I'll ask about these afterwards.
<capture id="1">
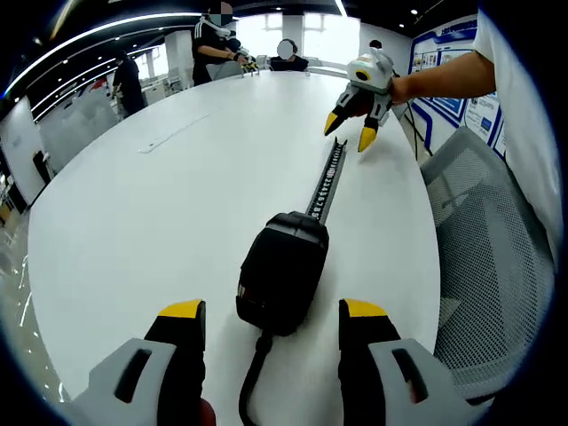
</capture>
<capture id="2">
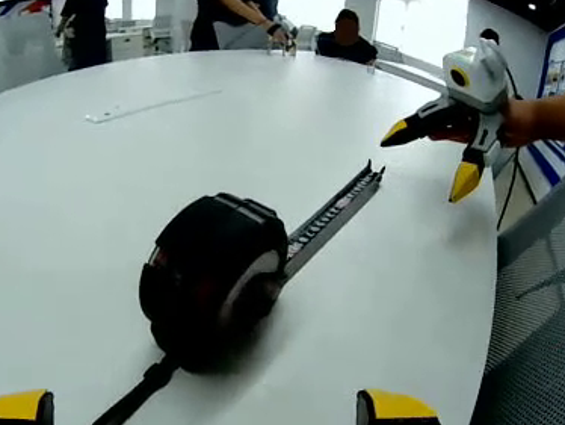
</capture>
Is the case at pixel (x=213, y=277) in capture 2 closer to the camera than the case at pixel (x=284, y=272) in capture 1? no
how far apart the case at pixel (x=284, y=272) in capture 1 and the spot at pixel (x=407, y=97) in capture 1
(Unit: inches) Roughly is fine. 16
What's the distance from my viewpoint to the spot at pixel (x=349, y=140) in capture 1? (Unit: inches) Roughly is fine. 15
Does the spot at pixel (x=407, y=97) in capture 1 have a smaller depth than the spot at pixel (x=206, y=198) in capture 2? no
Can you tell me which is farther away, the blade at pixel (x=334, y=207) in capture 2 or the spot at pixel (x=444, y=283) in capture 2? blade at pixel (x=334, y=207) in capture 2
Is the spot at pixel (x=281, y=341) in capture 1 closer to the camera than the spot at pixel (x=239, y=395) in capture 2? yes
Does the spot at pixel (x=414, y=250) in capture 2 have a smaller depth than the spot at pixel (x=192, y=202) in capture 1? no
